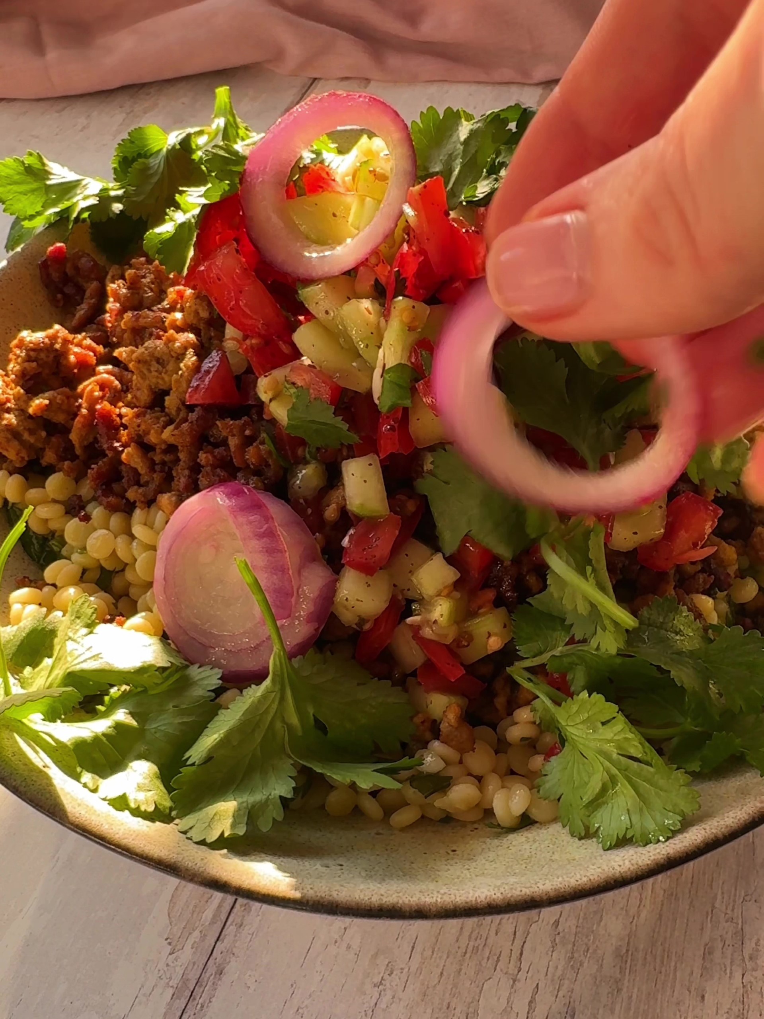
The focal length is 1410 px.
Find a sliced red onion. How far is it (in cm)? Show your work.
Position in the image: (521, 457)
Endpoints: (433, 376), (684, 468)
Apparent size = √((684 - 433)² + (468 - 376)²) = 267 px
Physical size ≈ 4.4 cm
Depth = focal length · physical size / apparent size = 1410 · 4.4 / 267 = 23.2 cm
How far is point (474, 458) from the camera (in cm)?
23.6
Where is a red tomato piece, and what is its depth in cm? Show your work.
Position in the image: (681, 533)
Endpoints: (650, 569), (709, 502)
Apparent size = √((709 - 650)² + (569 - 502)²) = 89 px
Physical size ≈ 1.6 cm
Depth = focal length · physical size / apparent size = 1410 · 1.6 / 89 = 25.3 cm
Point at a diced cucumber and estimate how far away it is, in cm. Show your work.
Position in the image: (333, 357)
Endpoints: (299, 328), (370, 387)
Apparent size = √((370 - 299)² + (387 - 328)²) = 92 px
Physical size ≈ 1.7 cm
Depth = focal length · physical size / apparent size = 1410 · 1.7 / 92 = 26.1 cm
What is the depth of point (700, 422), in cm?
23.8
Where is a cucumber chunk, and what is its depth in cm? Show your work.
Position in the image: (365, 486)
Endpoints: (357, 457), (373, 516)
Apparent size = √((373 - 357)² + (516 - 457)²) = 61 px
Physical size ≈ 1.1 cm
Depth = focal length · physical size / apparent size = 1410 · 1.1 / 61 = 25.4 cm
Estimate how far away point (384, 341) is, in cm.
24.9
